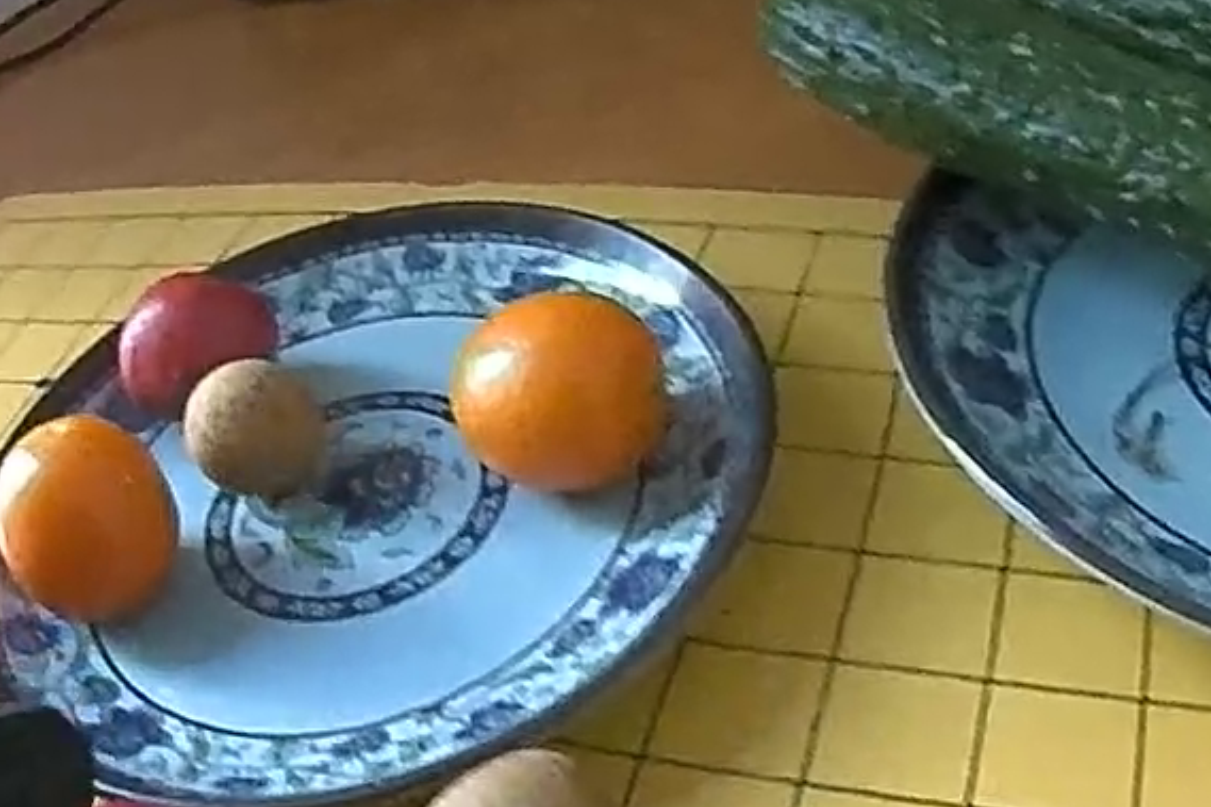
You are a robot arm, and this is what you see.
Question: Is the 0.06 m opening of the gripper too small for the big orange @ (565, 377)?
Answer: No.

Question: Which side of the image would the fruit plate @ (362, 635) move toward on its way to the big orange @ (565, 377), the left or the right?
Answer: Right.

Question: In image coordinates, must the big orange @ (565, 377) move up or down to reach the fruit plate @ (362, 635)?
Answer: Down.

